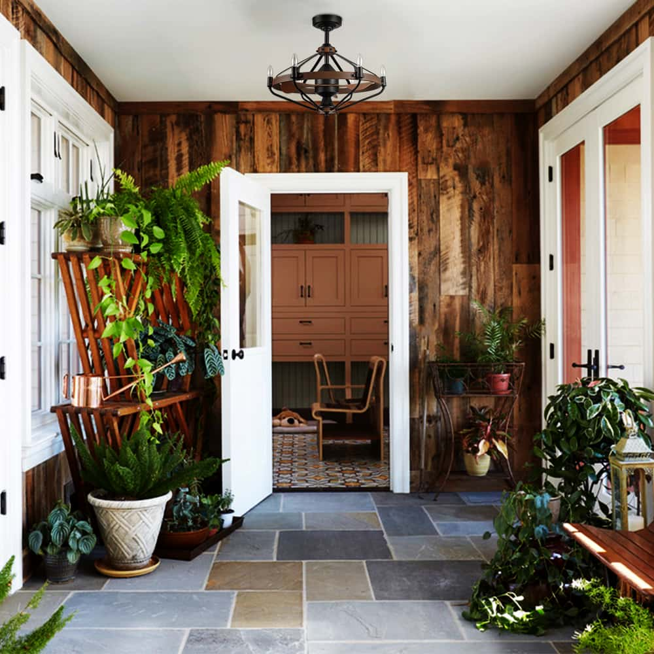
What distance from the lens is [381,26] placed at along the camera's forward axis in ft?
11.4

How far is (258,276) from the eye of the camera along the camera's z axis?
15.1ft

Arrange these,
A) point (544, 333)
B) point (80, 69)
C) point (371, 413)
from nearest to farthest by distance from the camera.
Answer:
1. point (80, 69)
2. point (544, 333)
3. point (371, 413)

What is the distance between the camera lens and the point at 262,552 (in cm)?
356

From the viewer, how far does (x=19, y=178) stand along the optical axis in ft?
10.1

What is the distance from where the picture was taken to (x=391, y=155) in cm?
476

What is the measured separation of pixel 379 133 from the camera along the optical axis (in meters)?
4.75

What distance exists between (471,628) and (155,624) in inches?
47.5

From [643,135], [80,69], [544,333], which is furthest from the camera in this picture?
[544,333]

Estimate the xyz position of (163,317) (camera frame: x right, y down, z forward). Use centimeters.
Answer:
(-95, -6, 408)

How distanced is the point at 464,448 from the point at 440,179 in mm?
1824

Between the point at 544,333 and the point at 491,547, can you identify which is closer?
the point at 491,547

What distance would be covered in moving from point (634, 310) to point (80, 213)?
9.27ft

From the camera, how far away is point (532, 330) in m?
4.71

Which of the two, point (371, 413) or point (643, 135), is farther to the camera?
point (371, 413)

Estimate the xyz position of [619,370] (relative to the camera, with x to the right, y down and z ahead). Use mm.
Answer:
(1481, 221, 3539)

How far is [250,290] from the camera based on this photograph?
4.49 m

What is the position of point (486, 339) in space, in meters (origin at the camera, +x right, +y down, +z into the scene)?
(1.04, 0.08, 4.55)

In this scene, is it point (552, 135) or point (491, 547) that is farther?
point (552, 135)

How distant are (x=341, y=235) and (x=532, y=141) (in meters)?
3.72

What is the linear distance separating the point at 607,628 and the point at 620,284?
1.80m

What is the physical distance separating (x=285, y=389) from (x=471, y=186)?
4.36 m

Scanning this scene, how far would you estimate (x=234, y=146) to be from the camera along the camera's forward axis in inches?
186
